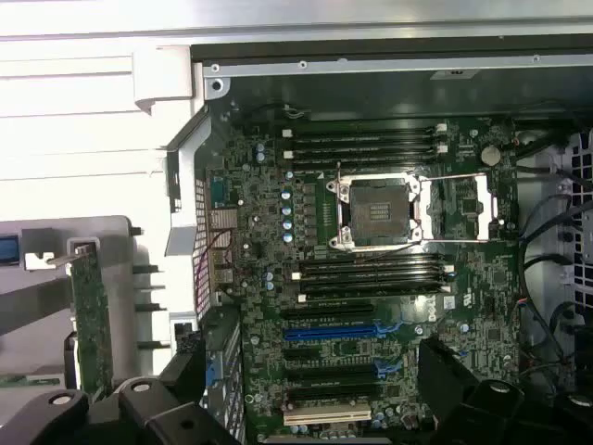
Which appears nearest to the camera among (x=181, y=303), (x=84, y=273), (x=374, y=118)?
(x=181, y=303)

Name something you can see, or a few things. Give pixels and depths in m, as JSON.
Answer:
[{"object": "gpu", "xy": [92, 319], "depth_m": 0.315}, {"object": "motherboard", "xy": [371, 277], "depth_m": 0.362}]

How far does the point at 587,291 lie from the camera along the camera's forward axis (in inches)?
14.24

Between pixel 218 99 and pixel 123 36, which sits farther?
pixel 123 36

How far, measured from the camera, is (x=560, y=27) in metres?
0.372

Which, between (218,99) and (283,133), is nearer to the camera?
(218,99)

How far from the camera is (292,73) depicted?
208mm

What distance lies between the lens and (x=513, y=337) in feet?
1.212

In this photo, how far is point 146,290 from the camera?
37.7cm

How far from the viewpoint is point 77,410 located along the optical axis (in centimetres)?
8.2

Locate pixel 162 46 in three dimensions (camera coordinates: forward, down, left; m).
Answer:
(0.204, -0.101, 0.075)

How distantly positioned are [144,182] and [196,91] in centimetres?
19.6

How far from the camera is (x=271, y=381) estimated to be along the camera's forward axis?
0.364m

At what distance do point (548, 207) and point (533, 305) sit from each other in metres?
0.104

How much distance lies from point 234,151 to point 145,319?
0.196 m

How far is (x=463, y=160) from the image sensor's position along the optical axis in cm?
36.2

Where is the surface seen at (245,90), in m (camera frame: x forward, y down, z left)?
(0.241, -0.090, 0.033)

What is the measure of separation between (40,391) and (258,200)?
0.293m
